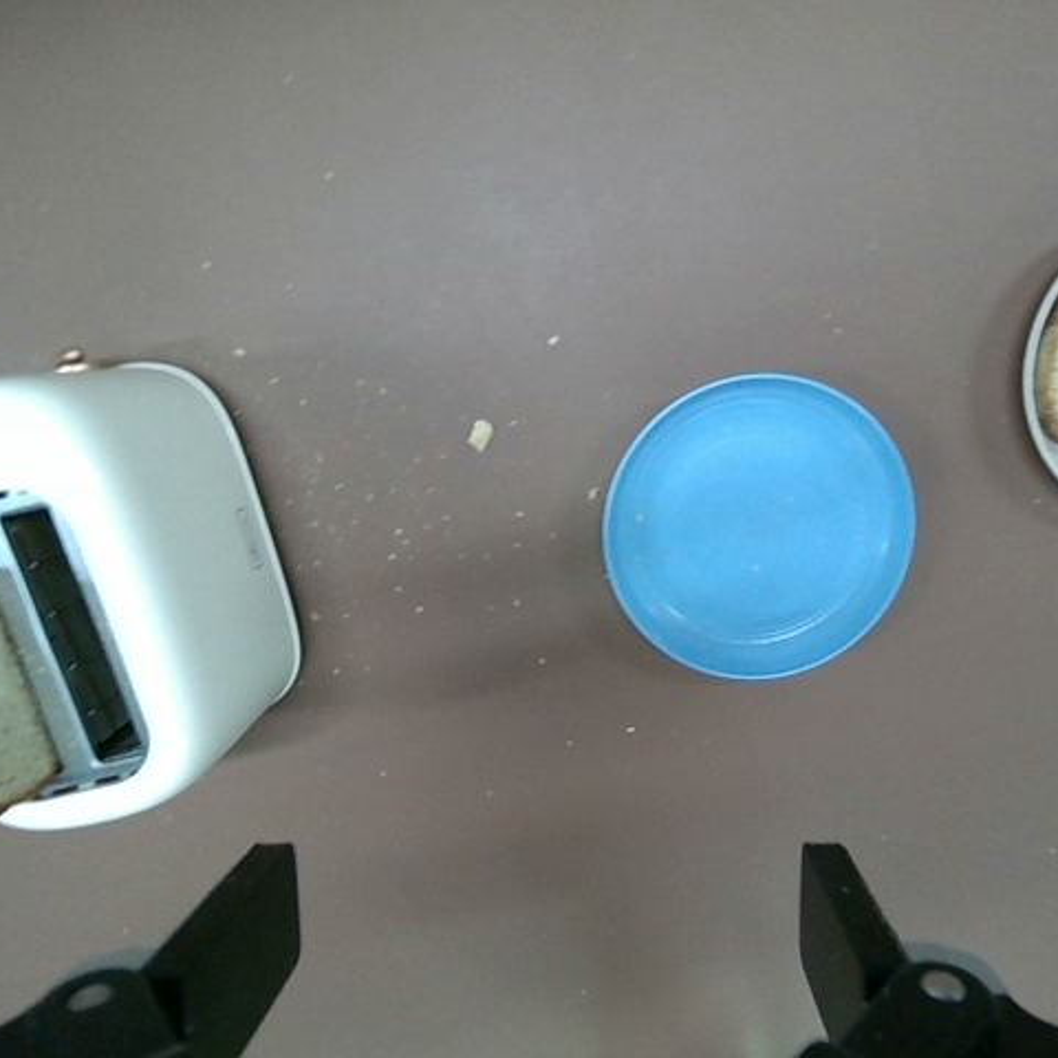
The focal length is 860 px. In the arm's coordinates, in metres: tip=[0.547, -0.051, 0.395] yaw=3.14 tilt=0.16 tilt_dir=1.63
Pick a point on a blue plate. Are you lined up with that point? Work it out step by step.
Blue plate: at (759, 508)
Going straight down, the gripper lands at: (583, 484)
Gap right in the image ≈ 0.114 m
Gap up in the image ≈ -0.018 m
Image right, in the arm's axes = (cos(yaw), sin(yaw)) = (cos(3.14), sin(3.14)) = (-1.000, 0.002)
Image up, in the arm's axes = (-sin(yaw), cos(yaw)) = (-0.002, -1.000)
Move = gap right × image right + gap up × image up = 0.114 × (-1.000, 0.002) + (-0.018) × (-0.002, -1.000) = (-0.114, 0.018) m
Goal = tip + move = (0.547, -0.051) + (-0.114, 0.018) = (0.433, -0.033) m
Distance to move = √((-0.114)² + 0.018²) = 0.115 m
Lined up (within 0.02 m)? 0.115 ≥ 0.02, so no
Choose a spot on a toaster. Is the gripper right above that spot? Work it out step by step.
Toaster: at (98, 490)
Going straight down, the gripper lands at: (583, 484)
Gap right in the image ≈ -0.220 m
Gap up in the image ≈ 0.032 m
Image right, in the arm's axes = (cos(yaw), sin(yaw)) = (cos(3.14), sin(3.14)) = (-1.000, 0.002)
Image up, in the arm's axes = (-sin(yaw), cos(yaw)) = (-0.002, -1.000)
Move = gap right × image right + gap up × image up = -0.220 × (-1.000, 0.002) + 0.032 × (-0.002, -1.000) = (0.220, -0.032) m
Goal = tip + move = (0.547, -0.051) + (0.220, -0.032) = (0.767, -0.083) m
Distance to move = √(0.220² + (-0.032)²) = 0.222 m
Lined up (within 0.02 m)? 0.222 ≥ 0.02, so no
